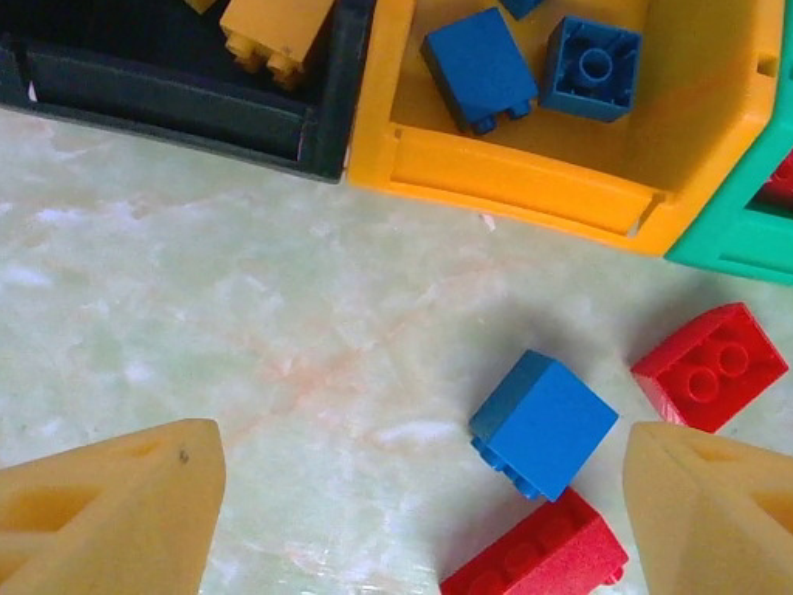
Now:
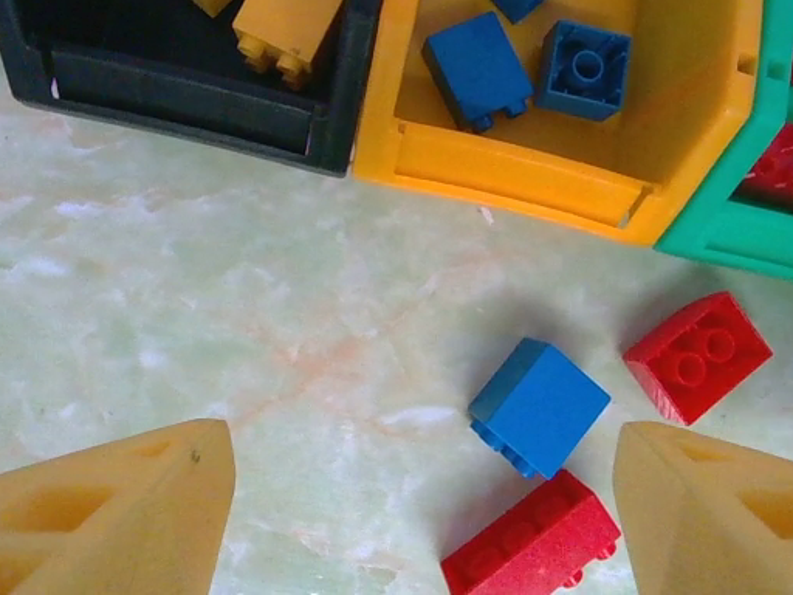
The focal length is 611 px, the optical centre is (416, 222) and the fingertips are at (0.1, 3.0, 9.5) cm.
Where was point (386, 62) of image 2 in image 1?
[381, 62]
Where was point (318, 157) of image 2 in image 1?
[310, 162]
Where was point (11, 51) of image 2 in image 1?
out of view
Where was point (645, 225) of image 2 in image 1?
[655, 234]
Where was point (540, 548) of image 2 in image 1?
[545, 572]
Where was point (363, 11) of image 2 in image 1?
[356, 8]
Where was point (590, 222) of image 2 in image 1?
[597, 230]
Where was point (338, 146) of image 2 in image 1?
[331, 151]
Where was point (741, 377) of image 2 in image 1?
[755, 392]
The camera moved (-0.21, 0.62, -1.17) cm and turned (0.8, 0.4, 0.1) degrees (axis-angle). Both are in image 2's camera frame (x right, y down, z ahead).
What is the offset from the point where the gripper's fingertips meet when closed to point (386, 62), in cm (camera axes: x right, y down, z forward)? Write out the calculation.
In image 1: (381, 62)
Lens distortion: small
Without the rotation = (381, 62) rotated by (-0.8, -0.4, -0.1) degrees = (377, 71)
Shift in x = 377 - 386 = -9 px, too small to triangulate
Depth ≈ 19.0 cm
Right of the camera = (x - centre x) × depth / focal length = (386 - 416) × 19.0 / 611 = -0.9 cm
Down from the camera = (y - centre y) × depth / focal length = (62 - 222) × 19.0 / 611 = -5.0 cm
From the fingertips = (right, down, depth) - fingertips = (-0.9, -5.0, 19.0) - (0.1, 3.0, 9.5) = (-1.0, -8.0, 9.5) cm
If I closed now, would that point be between the fingertips? no
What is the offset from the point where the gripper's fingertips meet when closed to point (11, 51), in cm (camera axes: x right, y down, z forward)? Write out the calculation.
In image 1: out of view, so can't triangulate
Depth ≈ 19.8 cm
Right of the camera ≈ -13.3 cm
Down from the camera ≈ -5.6 cm
From the fingertips = (right, down, depth) - fingertips = (-13.3, -5.6, 19.8) - (0.1, 3.0, 9.5) = (-13.4, -8.6, 10.3) cm
If I closed now, would that point be between the fingertips? no
